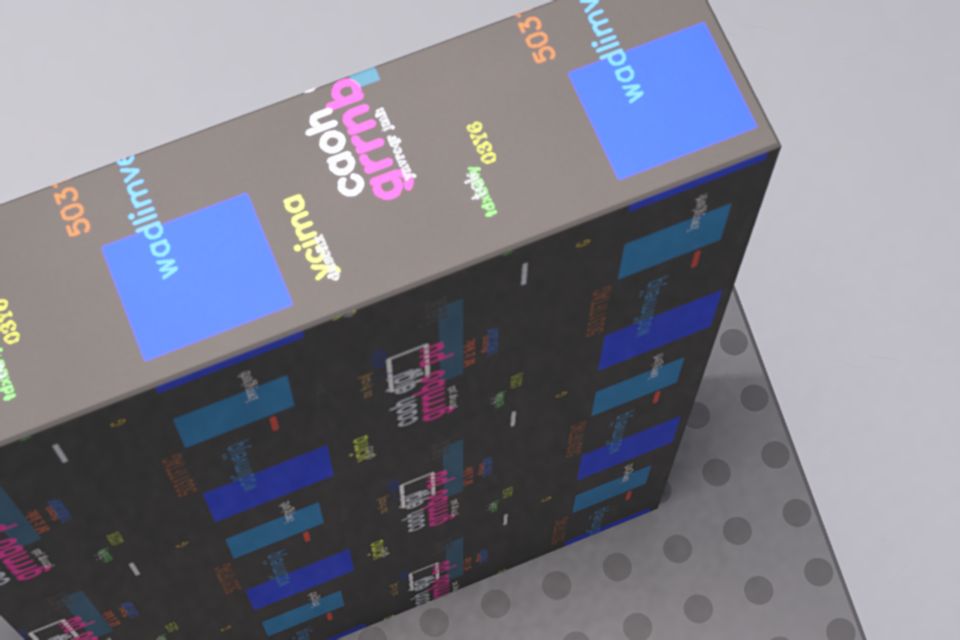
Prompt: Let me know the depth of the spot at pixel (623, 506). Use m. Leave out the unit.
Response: 0.684

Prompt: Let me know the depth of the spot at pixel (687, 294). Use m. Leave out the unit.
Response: 0.501

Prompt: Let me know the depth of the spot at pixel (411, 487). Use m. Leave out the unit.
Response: 0.559

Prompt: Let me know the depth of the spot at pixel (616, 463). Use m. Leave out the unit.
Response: 0.627

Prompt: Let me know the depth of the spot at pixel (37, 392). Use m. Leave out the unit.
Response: 0.413

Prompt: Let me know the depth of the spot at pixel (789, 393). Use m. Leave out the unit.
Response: 1.479

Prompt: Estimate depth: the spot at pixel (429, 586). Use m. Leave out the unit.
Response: 0.677

